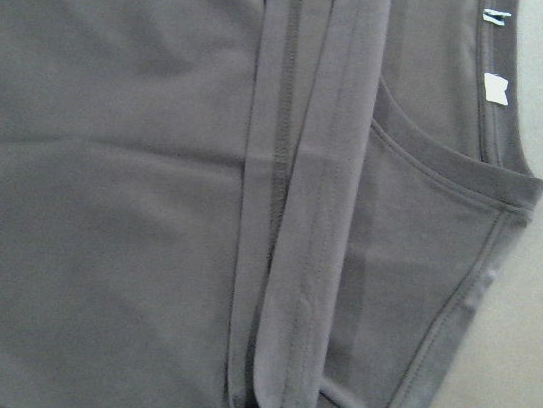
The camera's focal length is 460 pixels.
- range offset the spot at (270, 106) behind the spot at (226, 349): 4.6 cm
- camera depth of the spot at (25, 164): 21.7 cm
- sensor-to-spot at (58, 377) distance: 18.2 cm
- camera range to the spot at (94, 361): 18.5 cm
